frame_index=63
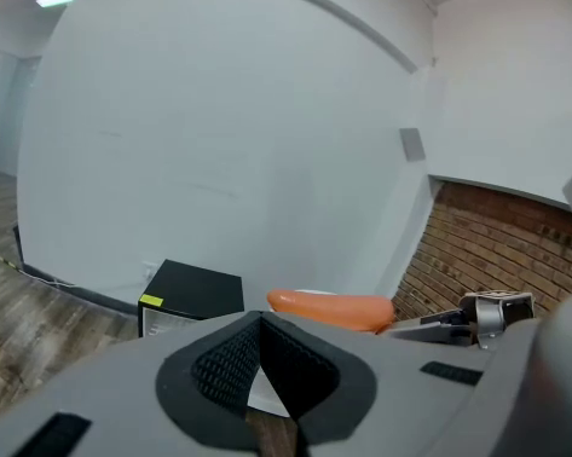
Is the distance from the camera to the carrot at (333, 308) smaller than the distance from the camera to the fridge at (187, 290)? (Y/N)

Y

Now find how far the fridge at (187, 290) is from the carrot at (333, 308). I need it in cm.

Approx. 67.0 cm

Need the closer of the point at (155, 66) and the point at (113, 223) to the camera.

The point at (155, 66)

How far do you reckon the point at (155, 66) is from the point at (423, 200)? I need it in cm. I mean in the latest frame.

Approx. 166.0 cm

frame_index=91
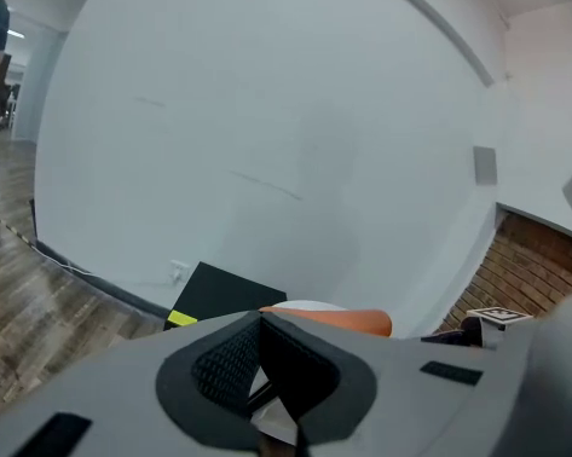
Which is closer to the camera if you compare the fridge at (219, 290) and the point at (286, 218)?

The fridge at (219, 290)

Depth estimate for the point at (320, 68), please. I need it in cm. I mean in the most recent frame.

Approx. 54.5 cm

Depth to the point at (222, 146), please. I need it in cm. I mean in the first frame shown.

Approx. 74.4 cm

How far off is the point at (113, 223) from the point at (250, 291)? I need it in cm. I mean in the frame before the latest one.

Approx. 83.8 cm

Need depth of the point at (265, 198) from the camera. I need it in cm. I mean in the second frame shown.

Approx. 68.3 cm

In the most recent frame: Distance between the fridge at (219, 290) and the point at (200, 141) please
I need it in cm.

Approx. 56.1 cm

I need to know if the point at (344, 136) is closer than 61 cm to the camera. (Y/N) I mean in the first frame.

N

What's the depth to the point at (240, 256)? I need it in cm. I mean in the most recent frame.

Approx. 75.2 cm

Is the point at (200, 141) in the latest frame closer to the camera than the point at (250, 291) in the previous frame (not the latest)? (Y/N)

Y

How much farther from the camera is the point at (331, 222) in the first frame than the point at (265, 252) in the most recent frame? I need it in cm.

28.2 cm

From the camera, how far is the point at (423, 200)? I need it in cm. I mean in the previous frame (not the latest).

Approx. 106.8 cm

